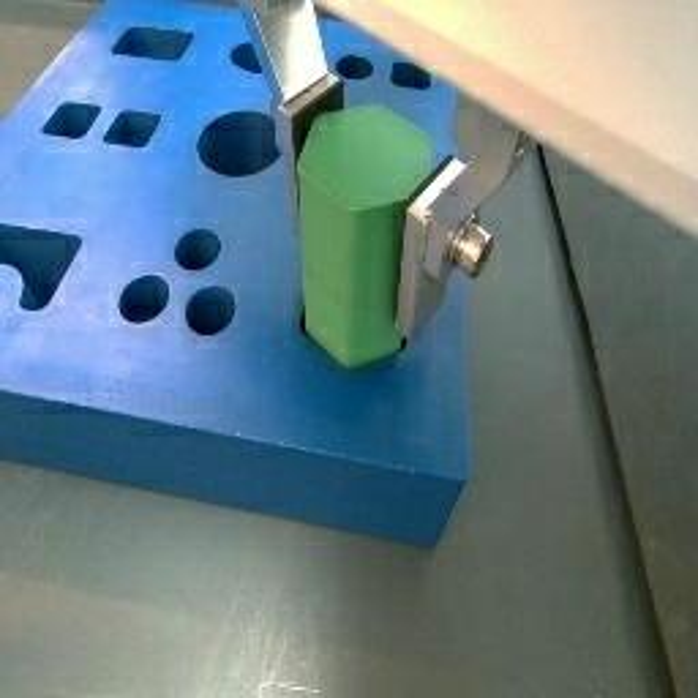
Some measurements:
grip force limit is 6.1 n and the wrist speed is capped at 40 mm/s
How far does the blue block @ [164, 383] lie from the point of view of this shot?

~15.1 cm

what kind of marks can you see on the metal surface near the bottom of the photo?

light scratches and scuffs

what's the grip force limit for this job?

6.1 n

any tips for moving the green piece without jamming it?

keep a firm grip on its sides and move it straight along the hole without tilting or twisting it.

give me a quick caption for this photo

a metal gripper holds a green hexagonal peg in a hole in a blue block.

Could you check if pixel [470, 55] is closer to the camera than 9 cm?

yes

